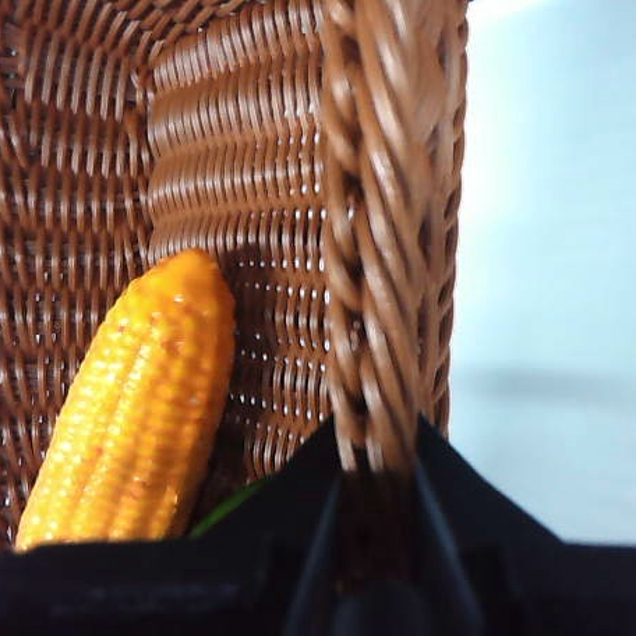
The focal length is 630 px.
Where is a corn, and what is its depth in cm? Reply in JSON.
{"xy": [123, 467], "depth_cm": 16.7}
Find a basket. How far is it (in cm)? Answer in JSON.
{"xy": [262, 116], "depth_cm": 19.9}
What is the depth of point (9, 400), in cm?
22.2
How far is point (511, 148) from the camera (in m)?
0.381
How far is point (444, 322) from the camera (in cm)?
13.0
